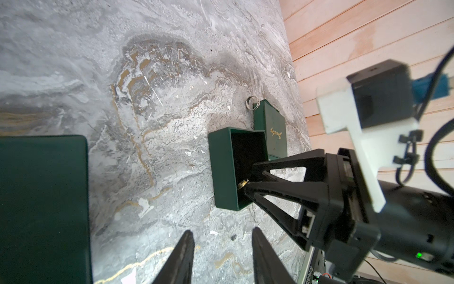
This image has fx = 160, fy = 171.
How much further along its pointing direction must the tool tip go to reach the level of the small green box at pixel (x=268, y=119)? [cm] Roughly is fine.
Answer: Approximately 19 cm.
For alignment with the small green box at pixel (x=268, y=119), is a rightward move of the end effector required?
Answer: yes
